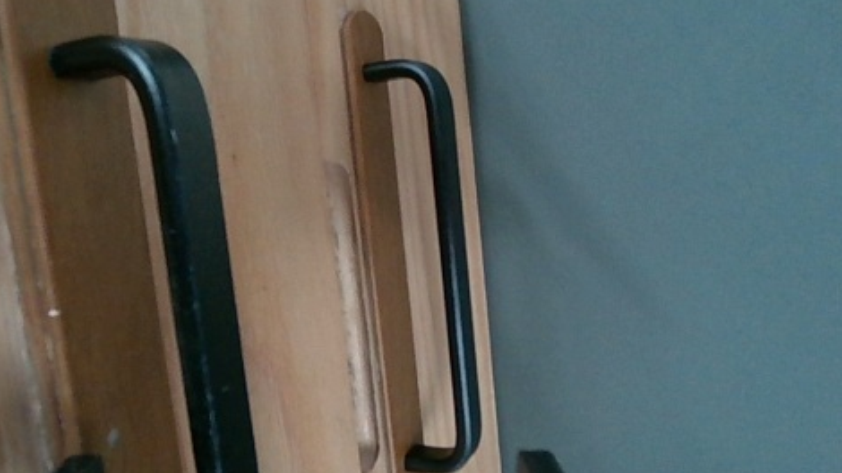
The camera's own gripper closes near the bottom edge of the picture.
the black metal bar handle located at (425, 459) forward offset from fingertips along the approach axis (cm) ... 12.5
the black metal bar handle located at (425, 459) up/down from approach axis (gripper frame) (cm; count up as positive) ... -6.0
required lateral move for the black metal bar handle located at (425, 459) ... right
